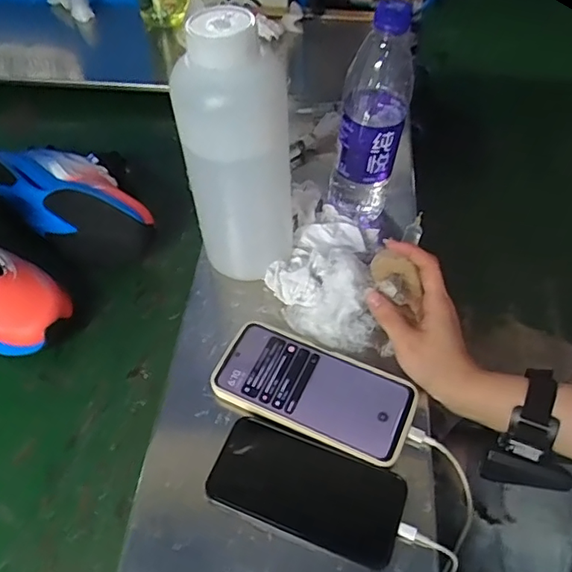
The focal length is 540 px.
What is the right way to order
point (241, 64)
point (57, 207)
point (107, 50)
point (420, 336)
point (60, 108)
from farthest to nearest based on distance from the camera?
point (107, 50) > point (60, 108) > point (57, 207) > point (420, 336) > point (241, 64)

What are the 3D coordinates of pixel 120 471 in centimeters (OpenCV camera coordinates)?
(-14.7, 16.5, 47.8)

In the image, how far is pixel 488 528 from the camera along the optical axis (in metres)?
0.47

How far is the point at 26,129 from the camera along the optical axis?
0.83 metres

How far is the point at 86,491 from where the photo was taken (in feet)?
1.53

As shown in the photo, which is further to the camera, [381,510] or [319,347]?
[319,347]

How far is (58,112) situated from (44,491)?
1.804ft

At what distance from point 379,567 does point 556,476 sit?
18.1 cm

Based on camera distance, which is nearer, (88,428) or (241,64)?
(241,64)

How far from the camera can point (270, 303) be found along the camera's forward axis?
1.803 ft

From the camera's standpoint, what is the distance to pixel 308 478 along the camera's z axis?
1.417ft

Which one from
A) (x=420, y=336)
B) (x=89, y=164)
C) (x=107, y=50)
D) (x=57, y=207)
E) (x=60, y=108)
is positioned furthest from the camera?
(x=107, y=50)

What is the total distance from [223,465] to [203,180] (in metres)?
0.24

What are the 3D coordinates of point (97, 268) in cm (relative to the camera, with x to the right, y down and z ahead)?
(-21.8, -2.0, 62.1)

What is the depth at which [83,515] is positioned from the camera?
0.45 metres

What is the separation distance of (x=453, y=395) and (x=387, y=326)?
82mm

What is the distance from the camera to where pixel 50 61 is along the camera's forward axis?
0.99 metres

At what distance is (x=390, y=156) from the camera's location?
0.54m

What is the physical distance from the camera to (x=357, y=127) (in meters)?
0.52

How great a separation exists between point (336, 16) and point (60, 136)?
1.595 feet

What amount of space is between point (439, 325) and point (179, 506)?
25.9cm

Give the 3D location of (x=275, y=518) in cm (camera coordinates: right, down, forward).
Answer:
(-0.8, 17.7, 41.2)
